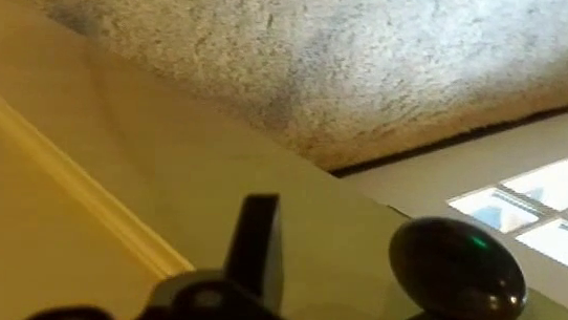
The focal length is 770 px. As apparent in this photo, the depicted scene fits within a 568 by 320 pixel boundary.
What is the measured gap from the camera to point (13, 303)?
427mm

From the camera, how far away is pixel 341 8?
1360 millimetres

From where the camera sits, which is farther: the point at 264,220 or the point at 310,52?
the point at 310,52

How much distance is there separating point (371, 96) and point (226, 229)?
1059mm

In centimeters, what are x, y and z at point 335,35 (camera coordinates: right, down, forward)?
(9.4, -22.5, 137.3)

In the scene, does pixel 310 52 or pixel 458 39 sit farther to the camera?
pixel 458 39

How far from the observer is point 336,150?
1.46m

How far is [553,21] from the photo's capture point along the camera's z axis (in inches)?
66.36

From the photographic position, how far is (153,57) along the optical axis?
1.19m

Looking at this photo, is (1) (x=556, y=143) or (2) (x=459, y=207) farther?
(1) (x=556, y=143)

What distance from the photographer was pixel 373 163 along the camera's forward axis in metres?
1.52

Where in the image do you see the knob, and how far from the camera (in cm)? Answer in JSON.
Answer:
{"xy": [454, 269], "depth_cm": 27.2}

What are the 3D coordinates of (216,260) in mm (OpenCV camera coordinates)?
(-35, 53, 413)

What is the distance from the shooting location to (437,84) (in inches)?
61.04

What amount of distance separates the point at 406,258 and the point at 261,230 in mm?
152

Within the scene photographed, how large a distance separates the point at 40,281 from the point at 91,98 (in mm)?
219

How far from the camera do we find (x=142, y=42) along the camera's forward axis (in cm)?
117.5

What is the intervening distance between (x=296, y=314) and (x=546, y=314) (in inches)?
4.54
